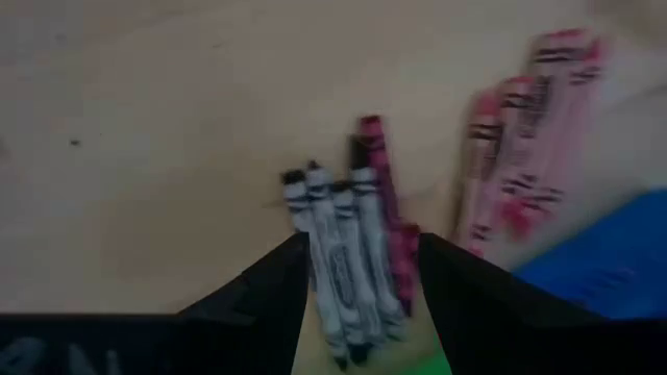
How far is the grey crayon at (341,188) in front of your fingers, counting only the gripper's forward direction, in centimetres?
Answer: ~3.2cm.
